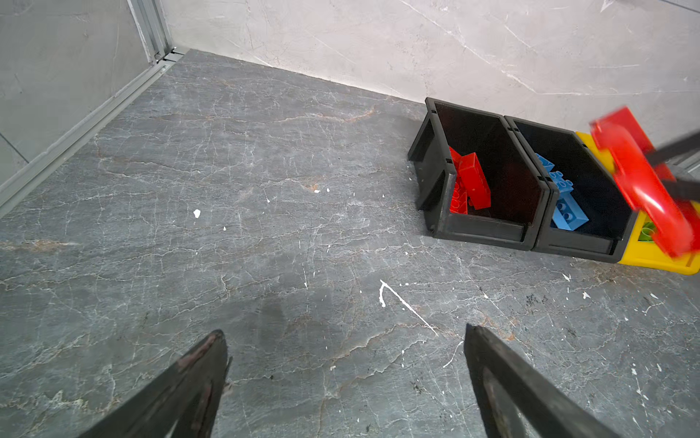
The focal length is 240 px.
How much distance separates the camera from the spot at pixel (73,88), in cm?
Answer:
~34.1cm
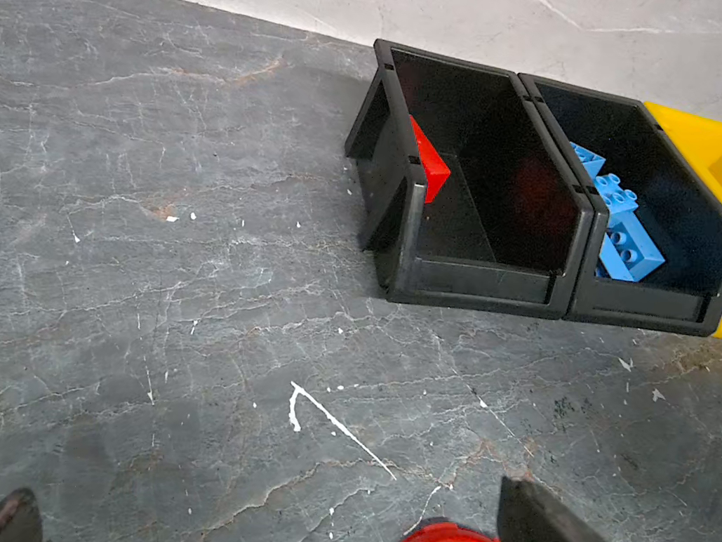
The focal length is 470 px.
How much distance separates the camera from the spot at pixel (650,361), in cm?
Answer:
~38.1cm
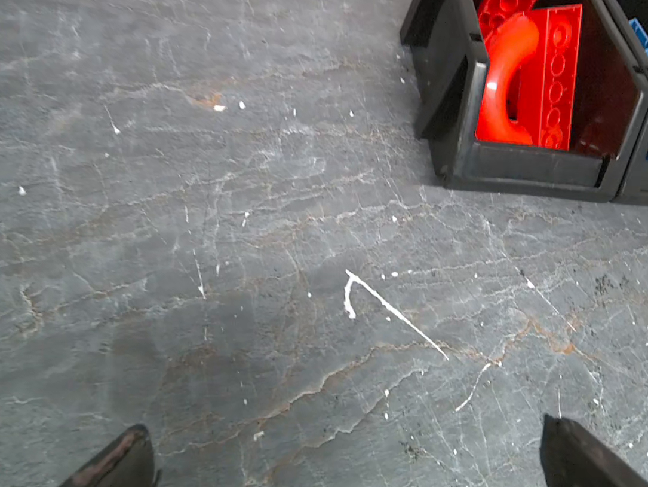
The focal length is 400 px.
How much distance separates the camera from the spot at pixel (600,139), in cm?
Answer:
~24.6cm
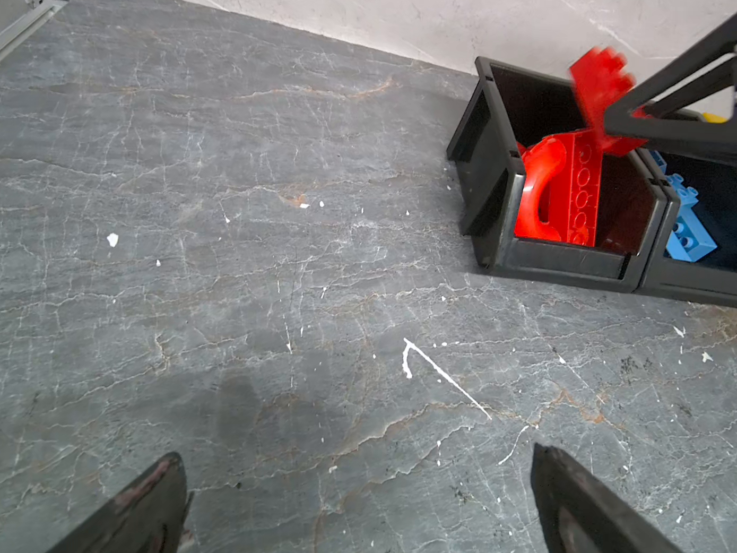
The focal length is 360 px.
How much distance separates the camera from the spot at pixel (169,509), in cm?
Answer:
~8.5cm
